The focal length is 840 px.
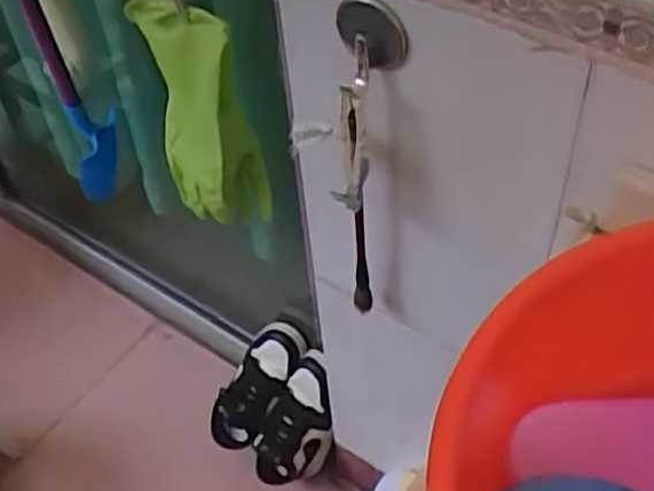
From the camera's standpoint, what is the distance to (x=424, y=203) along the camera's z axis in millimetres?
725

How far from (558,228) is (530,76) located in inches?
4.31

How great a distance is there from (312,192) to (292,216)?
0.414m

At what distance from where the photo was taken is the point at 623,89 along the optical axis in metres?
0.505

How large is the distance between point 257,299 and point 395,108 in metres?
0.794

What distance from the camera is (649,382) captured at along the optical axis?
18.76 inches

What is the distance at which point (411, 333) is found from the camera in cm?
90.0

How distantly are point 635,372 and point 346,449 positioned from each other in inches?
30.55

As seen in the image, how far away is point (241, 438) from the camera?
129.5 cm

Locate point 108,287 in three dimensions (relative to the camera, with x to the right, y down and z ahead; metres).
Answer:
(-0.406, 0.079, 1.580)

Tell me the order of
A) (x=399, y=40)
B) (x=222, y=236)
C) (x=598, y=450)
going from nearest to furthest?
(x=598, y=450), (x=399, y=40), (x=222, y=236)

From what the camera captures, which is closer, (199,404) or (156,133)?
(156,133)

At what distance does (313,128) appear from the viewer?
2.208 feet

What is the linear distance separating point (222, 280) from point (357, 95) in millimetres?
887

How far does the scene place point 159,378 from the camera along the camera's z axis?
152.8 cm

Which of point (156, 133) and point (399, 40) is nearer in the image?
point (399, 40)

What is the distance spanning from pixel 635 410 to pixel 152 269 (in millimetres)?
1248

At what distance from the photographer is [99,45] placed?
1.249m

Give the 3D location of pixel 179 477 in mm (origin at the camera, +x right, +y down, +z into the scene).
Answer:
(-221, 348, 1272)

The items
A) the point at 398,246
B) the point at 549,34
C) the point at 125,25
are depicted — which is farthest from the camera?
the point at 125,25

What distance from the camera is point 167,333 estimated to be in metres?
1.510

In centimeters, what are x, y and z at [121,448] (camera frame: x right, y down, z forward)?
(-30.7, 30.4, 127.9)

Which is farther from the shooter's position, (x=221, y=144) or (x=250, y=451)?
(x=250, y=451)
